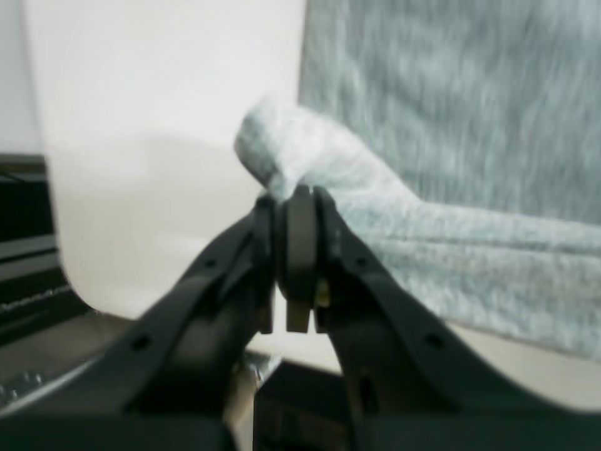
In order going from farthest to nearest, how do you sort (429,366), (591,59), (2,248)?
(2,248) → (591,59) → (429,366)

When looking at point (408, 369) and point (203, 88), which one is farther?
point (203, 88)

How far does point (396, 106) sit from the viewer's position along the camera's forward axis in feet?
0.60

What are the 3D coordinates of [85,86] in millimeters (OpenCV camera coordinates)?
(-176, -114, 274)

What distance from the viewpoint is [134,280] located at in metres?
0.28

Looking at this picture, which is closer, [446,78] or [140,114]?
[446,78]

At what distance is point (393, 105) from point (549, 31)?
2.86 inches

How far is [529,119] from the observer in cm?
16.4

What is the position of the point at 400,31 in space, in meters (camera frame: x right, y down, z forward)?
(0.052, -0.101, 0.179)

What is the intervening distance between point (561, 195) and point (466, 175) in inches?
1.66

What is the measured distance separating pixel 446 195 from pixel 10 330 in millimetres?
1136

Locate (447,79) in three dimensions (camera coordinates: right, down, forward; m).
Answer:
(0.075, -0.074, 0.175)

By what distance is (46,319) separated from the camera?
3.158 ft

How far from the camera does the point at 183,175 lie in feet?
0.81

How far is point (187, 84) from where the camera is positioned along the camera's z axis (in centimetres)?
23.5

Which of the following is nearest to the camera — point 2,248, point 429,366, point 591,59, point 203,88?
point 429,366

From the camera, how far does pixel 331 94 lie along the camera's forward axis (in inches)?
7.67

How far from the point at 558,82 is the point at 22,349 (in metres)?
1.25

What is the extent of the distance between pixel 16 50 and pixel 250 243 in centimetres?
50.1

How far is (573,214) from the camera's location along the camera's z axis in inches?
6.26

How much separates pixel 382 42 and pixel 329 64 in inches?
1.17

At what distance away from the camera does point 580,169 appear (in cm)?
15.8

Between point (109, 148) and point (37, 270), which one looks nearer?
point (109, 148)
